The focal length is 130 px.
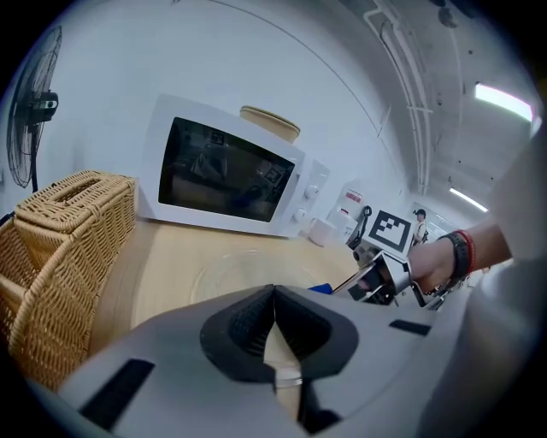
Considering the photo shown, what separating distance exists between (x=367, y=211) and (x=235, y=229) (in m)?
2.347

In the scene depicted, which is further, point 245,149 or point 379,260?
point 245,149

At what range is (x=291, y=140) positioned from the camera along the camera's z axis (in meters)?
0.302

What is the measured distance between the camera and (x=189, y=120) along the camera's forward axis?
0.170 metres

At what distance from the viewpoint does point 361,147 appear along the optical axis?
1.336 m

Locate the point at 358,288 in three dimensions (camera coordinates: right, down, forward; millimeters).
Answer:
(111, 91, 140)

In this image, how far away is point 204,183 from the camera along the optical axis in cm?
24.0

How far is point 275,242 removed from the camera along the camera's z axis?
382 mm

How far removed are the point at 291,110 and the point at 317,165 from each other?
35.78 inches

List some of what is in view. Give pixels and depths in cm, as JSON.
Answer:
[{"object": "yellow dish", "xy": [269, 122], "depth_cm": 26.7}, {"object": "plate", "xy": [249, 270], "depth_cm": 23.7}]

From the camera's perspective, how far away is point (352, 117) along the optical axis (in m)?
1.093

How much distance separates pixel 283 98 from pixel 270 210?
102.5cm

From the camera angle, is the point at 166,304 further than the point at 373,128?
No

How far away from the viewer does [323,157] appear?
1185mm

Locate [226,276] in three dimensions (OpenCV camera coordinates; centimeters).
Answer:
(-8.1, 9.7, 20.2)

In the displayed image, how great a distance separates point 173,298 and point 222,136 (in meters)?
0.275

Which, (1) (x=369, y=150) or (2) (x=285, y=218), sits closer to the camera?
(2) (x=285, y=218)

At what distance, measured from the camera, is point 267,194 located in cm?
31.4
